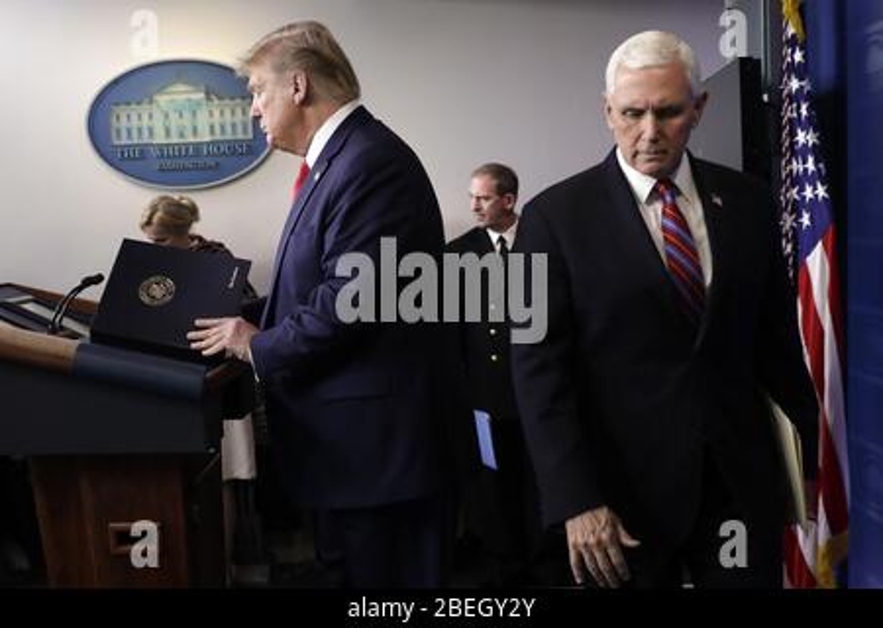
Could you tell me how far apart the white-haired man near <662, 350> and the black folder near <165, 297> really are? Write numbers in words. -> ninety-five centimetres
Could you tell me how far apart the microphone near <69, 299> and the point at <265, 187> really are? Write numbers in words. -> two hundred thirty-three centimetres
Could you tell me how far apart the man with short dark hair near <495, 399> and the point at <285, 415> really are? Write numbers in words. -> one hundred sixty-seven centimetres
